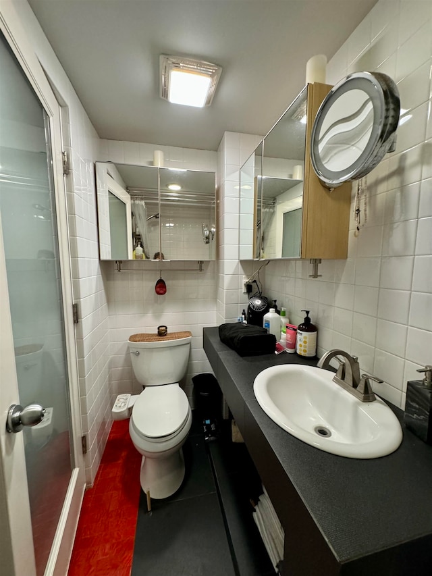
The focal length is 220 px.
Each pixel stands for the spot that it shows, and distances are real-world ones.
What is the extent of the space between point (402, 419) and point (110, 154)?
2190 millimetres

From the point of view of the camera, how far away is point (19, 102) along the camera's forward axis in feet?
2.59

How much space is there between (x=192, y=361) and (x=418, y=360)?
156 centimetres

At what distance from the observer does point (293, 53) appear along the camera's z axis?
3.24 ft

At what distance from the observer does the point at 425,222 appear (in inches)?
25.7

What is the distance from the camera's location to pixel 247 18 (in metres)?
0.85

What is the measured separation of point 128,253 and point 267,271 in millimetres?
1045

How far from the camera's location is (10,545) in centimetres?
51

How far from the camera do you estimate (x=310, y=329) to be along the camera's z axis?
1.10 metres

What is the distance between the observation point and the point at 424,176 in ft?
2.14

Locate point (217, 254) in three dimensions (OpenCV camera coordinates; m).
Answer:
(0.01, -0.27, 1.85)

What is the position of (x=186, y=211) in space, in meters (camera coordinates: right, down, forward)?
(-0.23, -0.61, 1.78)

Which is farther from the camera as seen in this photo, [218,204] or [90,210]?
[218,204]

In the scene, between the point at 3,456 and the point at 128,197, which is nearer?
the point at 3,456

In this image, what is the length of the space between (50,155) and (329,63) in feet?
4.41

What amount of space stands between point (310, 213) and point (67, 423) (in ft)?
5.00

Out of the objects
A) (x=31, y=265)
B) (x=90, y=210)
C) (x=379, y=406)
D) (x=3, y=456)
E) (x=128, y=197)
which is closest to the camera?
(x=3, y=456)

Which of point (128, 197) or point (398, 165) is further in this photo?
point (128, 197)

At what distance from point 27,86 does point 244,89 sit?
97cm

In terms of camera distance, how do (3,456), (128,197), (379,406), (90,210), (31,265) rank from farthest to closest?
(128,197)
(90,210)
(31,265)
(379,406)
(3,456)

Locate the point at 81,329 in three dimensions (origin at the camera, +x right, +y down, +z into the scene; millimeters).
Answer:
(-732, 224, 1215)

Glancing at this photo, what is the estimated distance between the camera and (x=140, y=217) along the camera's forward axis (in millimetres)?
1676

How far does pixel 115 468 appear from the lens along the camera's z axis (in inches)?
55.6
